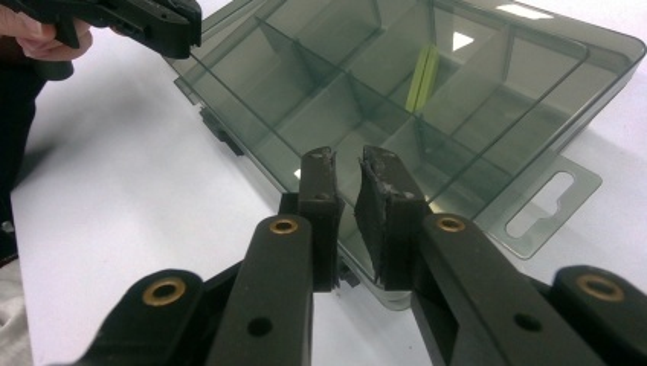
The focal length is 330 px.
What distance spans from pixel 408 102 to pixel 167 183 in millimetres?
176

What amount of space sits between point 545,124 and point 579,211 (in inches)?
1.83

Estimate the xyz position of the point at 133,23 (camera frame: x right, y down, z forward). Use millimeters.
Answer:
(-97, -82, 169)

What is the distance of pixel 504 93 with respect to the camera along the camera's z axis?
181 millimetres

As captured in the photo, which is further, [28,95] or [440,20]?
[28,95]

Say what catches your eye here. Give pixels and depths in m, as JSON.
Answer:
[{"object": "box", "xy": [458, 84], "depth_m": 0.155}]

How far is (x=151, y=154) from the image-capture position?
0.856 ft

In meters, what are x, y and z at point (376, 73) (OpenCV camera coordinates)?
(0.030, -0.061, 0.186)

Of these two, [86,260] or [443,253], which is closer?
[443,253]

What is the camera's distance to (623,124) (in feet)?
0.507

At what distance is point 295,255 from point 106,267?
22.0cm

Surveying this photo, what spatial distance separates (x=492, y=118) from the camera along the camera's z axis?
0.177 meters

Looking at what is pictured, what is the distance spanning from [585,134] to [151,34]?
0.732ft

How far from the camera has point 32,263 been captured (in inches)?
9.99

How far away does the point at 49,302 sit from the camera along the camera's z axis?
0.752 feet

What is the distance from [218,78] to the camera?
0.754 feet

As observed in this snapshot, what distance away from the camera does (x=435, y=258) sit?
67 mm
